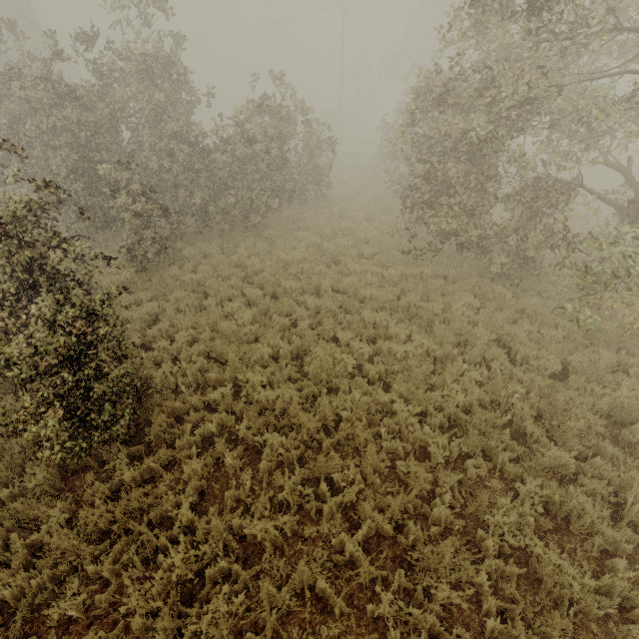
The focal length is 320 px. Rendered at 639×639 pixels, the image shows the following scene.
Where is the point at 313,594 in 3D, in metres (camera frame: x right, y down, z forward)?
(-0.08, 3.42, 3.97)

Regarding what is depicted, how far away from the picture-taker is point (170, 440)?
18.8ft

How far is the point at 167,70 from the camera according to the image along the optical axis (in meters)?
11.3

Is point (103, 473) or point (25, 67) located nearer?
point (103, 473)

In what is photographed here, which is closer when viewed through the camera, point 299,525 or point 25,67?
point 299,525

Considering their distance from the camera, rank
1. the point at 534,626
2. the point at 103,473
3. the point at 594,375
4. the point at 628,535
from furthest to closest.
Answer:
the point at 594,375, the point at 103,473, the point at 628,535, the point at 534,626

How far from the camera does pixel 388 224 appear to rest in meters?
14.2

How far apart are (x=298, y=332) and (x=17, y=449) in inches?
217

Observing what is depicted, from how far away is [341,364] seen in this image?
674cm

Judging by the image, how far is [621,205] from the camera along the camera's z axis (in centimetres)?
805

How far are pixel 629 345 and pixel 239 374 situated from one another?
851 cm

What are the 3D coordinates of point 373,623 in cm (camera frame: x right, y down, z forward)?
(64, 357, 375)

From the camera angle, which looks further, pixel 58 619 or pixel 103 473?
pixel 103 473

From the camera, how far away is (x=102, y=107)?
1038 centimetres

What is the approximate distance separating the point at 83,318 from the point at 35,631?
12.3 ft

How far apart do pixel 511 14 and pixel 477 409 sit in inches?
257

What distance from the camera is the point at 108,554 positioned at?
4.35 m

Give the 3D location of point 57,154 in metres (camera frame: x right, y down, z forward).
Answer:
(-8.66, -5.46, 10.56)

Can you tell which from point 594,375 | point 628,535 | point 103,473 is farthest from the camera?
point 594,375

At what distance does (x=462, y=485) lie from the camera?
5.05 meters

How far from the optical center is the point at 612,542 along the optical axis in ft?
13.9

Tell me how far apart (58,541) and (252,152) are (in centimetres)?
1218
